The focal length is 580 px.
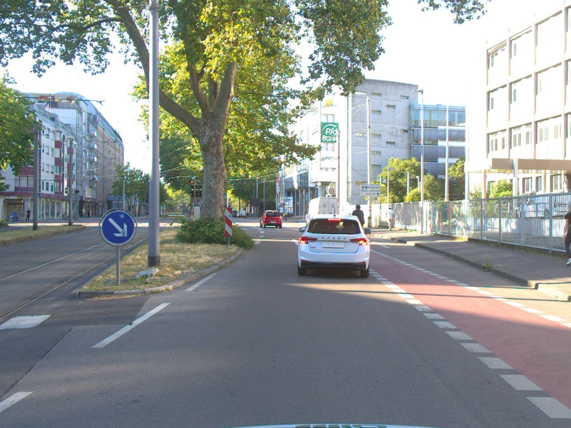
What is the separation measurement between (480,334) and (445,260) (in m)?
12.5

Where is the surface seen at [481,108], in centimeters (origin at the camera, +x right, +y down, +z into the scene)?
(2309, -1183, 6675)

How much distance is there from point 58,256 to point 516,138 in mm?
52648

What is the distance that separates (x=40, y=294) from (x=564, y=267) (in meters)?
12.7

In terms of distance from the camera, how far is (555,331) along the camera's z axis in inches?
299

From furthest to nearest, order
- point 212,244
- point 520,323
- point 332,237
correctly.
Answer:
point 212,244 > point 332,237 > point 520,323

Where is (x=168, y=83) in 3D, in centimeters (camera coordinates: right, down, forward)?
(-689, -730, 3425)

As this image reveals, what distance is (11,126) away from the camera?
44057 mm

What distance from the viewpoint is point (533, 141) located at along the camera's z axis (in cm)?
5653

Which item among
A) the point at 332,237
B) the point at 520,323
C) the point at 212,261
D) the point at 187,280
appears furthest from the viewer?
the point at 212,261

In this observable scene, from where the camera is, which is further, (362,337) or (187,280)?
(187,280)

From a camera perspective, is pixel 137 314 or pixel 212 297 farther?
pixel 212 297

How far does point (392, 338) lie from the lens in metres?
6.92

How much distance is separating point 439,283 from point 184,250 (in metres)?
8.94

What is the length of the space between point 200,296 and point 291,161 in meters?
23.4

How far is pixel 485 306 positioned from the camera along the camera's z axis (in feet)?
31.2

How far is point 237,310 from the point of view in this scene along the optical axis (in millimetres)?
8766

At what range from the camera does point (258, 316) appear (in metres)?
8.34

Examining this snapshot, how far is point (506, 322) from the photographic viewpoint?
8.20 meters

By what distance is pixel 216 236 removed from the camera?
71.6ft

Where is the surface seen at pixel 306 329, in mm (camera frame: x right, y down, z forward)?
(277, 1423, 7451)

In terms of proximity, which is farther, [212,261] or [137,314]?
[212,261]

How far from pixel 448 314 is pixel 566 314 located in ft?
6.56
